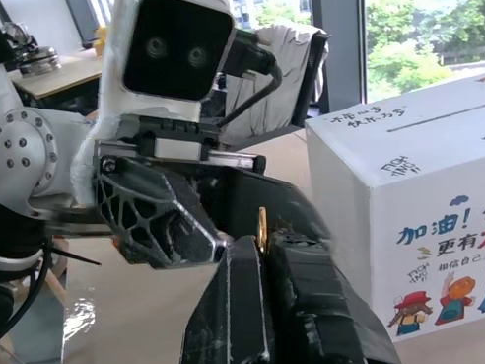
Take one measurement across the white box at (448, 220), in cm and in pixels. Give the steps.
True size ≈ 20.3 cm
Edges: (415, 92), (474, 320)
Apparent size = √((474 - 415)² + (320 - 92)²) = 236 px
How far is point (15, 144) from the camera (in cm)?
23.3
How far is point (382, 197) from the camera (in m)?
0.260
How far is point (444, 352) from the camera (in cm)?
29.3
